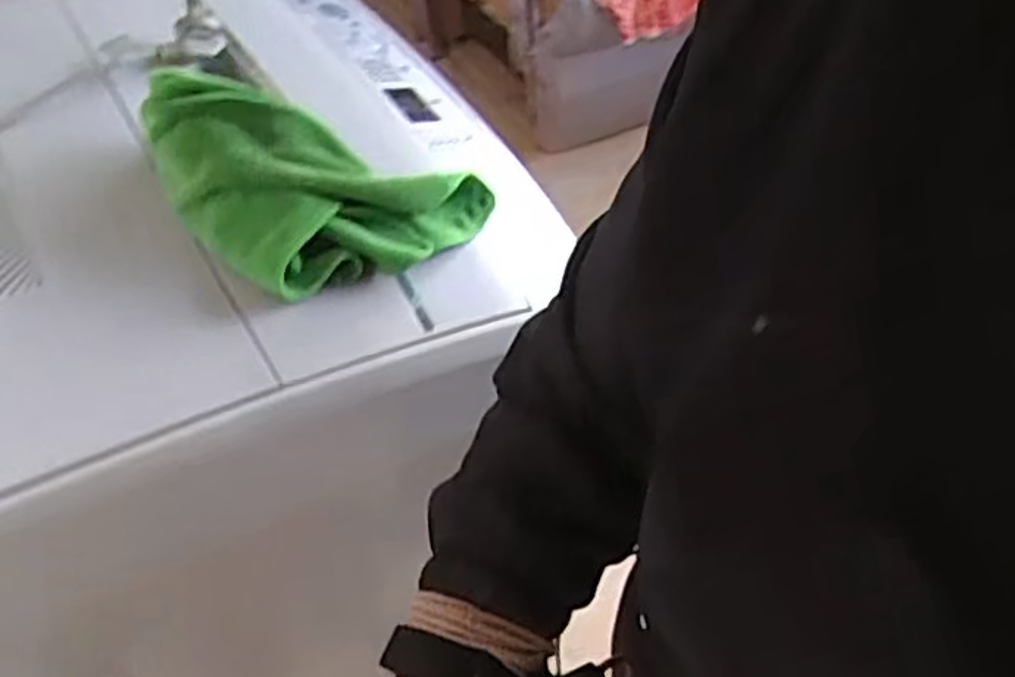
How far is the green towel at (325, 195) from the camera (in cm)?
60.0
